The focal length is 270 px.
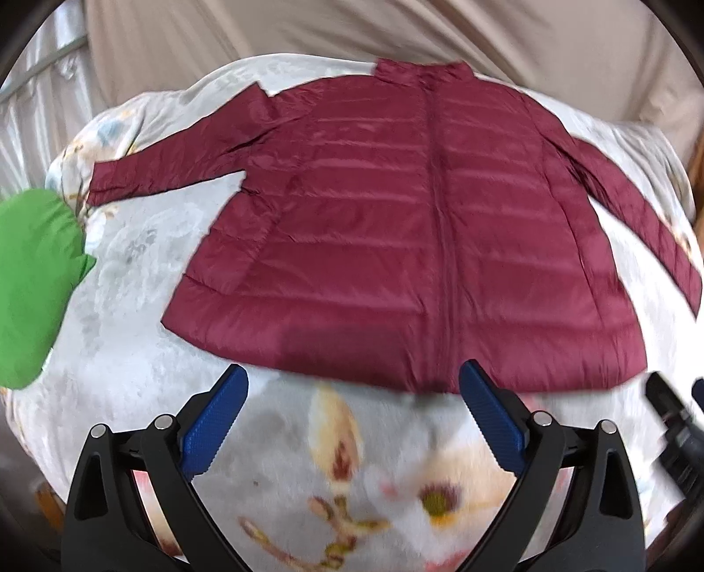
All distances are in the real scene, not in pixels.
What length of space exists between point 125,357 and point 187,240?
164mm

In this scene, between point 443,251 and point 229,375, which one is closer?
point 229,375

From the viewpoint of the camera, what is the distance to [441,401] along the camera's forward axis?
0.188 meters

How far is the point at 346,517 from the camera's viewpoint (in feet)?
0.477

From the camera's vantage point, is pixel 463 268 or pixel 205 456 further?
pixel 463 268

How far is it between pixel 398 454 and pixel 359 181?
27.1cm

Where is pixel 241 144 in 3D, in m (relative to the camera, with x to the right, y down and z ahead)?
(-0.173, -0.226, 0.364)

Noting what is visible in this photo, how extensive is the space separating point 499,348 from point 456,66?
543 mm

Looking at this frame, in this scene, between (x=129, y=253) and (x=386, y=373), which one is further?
(x=129, y=253)

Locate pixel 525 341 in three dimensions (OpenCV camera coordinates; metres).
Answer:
(0.142, 0.045, 0.183)

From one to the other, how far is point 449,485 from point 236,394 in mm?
169

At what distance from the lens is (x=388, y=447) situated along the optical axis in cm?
17.4

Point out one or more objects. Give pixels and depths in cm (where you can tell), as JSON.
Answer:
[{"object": "beige cloth", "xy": [352, 31]}, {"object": "floral blanket", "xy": [145, 246], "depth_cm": 29.9}, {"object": "dark red quilted jacket", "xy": [396, 229], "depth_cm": 25.0}, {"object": "bright green garment", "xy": [31, 286]}]

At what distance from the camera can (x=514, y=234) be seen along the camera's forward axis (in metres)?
0.238

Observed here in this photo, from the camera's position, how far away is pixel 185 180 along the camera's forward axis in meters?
0.358

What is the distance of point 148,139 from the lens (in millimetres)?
416

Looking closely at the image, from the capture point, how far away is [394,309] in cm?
20.6

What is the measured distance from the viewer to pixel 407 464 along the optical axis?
0.542ft
